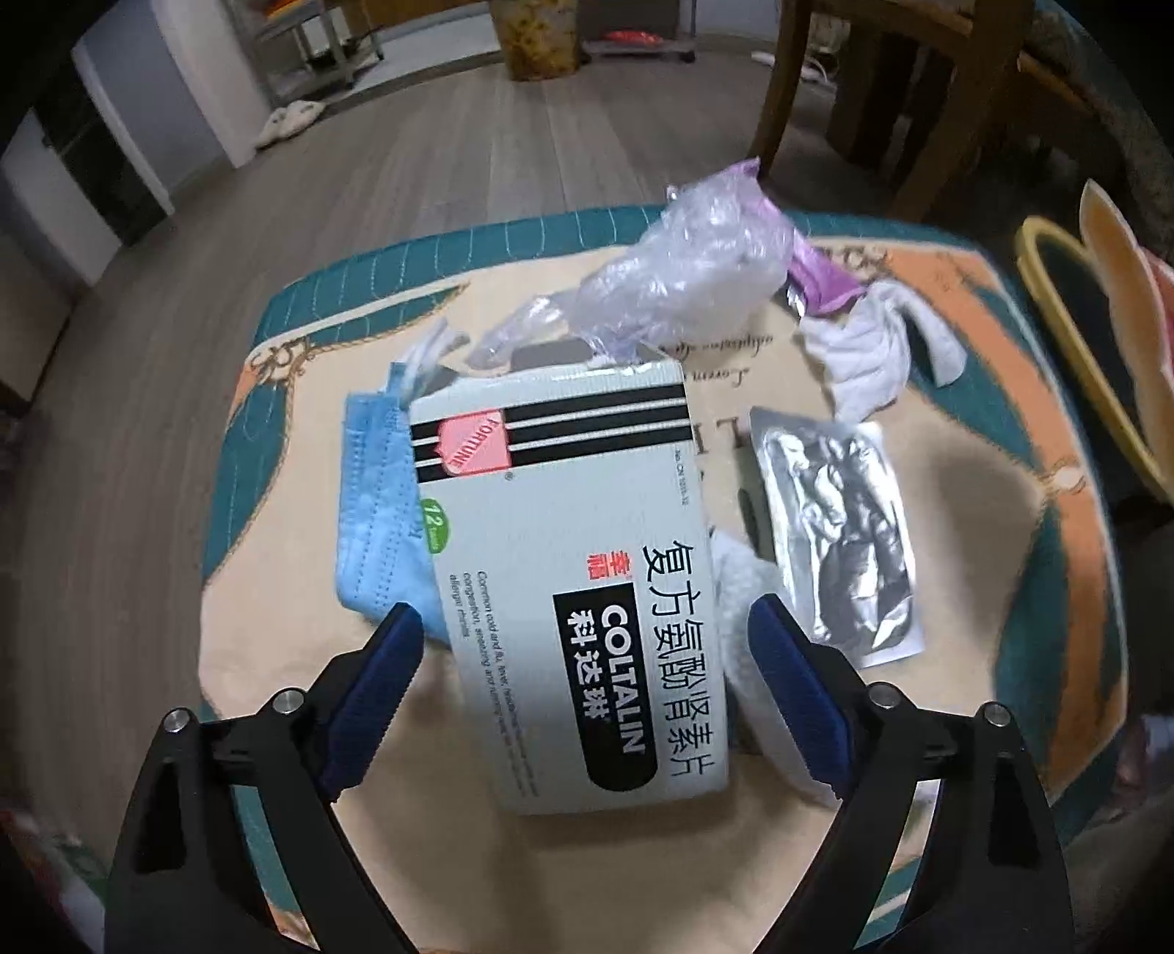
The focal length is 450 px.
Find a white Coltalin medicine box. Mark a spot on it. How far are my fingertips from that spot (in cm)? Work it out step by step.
Where the fingertips would meet: pixel (588, 601), depth ≈ 13.1 cm
White Coltalin medicine box: pixel (569, 541), depth ≈ 10.6 cm
Ahead = object depth - fingertip depth = 10.6 - 13.1 = -2.5 cm
Right of the fingertips ≈ -0.5 cm
Down from the fingertips ≈ -2.1 cm
Straight-line distance = √(ahead² + right² + down²) = √((-2.5)² + (-0.5)² + (-2.1)²) = 3.3 cm
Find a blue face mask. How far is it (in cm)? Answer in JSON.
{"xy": [385, 561], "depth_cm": 12.3}
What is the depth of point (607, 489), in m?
0.107
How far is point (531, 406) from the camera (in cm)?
10.7
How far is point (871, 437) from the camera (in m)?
0.155
